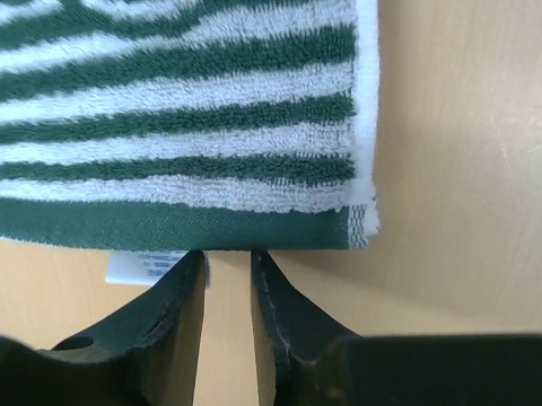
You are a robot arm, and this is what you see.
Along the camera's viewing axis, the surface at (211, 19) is 0.13 meters out.
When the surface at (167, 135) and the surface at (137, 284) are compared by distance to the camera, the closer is the surface at (167, 135).
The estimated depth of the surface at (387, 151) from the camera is 0.13 meters.
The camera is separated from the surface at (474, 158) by 0.12 meters.
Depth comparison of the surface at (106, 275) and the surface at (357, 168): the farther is the surface at (106, 275).
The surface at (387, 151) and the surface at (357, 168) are 0.01 meters apart.
